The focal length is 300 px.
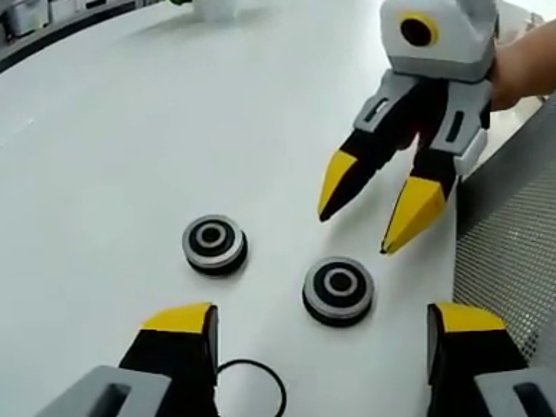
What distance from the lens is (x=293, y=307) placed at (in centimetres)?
18.5

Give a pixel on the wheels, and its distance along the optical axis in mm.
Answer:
(338, 290), 171 mm

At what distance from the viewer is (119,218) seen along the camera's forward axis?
0.767ft

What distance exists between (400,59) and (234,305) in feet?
0.672

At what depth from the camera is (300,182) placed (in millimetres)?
263

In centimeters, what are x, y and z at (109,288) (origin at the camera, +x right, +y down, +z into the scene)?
(-12.2, 6.0, 19.0)

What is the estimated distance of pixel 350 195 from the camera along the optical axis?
206 mm

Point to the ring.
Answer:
(283, 397)

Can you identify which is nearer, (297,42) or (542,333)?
(542,333)

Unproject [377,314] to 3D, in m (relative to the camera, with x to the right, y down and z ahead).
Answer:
(0.060, 0.069, 0.178)

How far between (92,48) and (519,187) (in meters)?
0.904

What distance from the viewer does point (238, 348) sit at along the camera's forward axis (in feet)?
0.547

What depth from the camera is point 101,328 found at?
168 mm

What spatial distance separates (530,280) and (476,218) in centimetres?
9.5

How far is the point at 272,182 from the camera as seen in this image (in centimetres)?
26.3

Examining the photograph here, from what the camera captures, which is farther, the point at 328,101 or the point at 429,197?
the point at 328,101

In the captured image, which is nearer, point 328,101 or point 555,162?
point 555,162

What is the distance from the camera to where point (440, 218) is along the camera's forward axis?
0.230m

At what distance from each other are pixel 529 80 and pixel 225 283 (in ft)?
0.950
